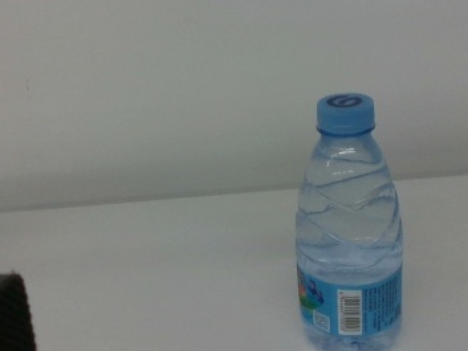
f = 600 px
<question>Find the displacement vector from the gripper fingertips to the bottle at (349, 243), in cm, with components along the camera axes, x forward, y left, z up.</question>
<answer>(21.3, -5.6, -1.2)</answer>
